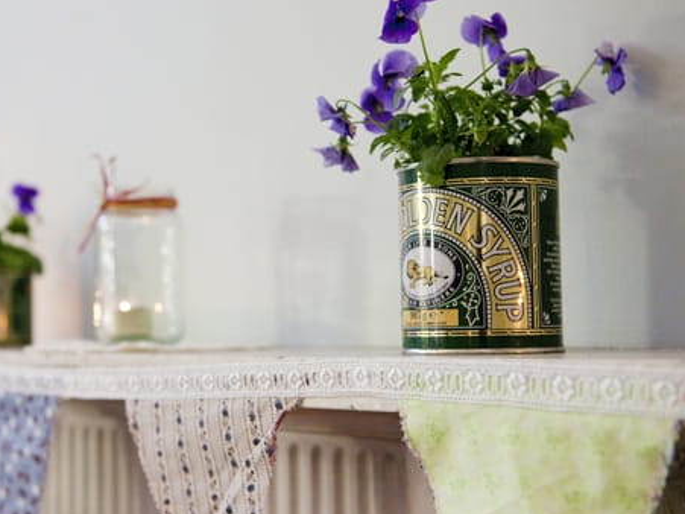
length of the glass jar with lid near 137,271 ... 11.2 centimetres
the green and gold tin near 482,257 camera range ... 89.2 centimetres
the glass jar with lid near 137,271 - width ... 6.7 centimetres
the green and gold tin near 482,257_width ... 9.0 centimetres
camera range to the glass jar with lid near 137,271 ... 122.1 centimetres
